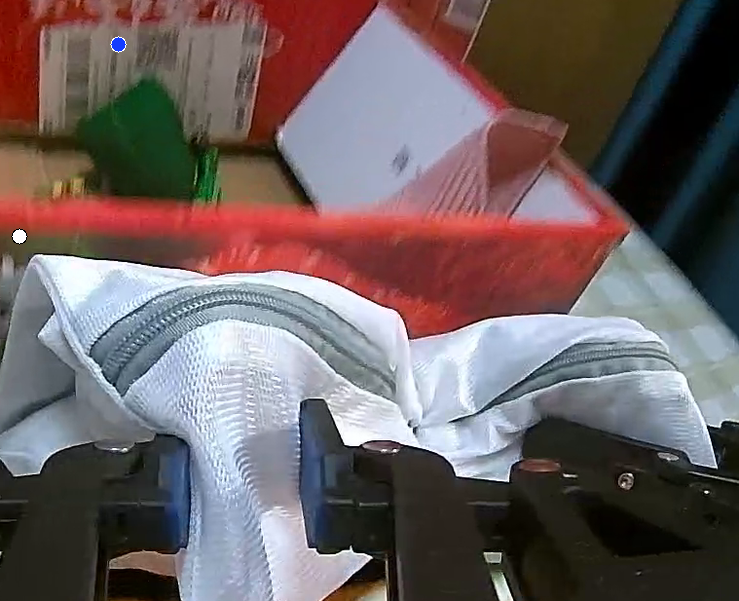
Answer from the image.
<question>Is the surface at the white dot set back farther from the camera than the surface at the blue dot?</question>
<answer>nope</answer>
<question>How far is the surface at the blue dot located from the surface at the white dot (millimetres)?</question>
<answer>222 mm</answer>
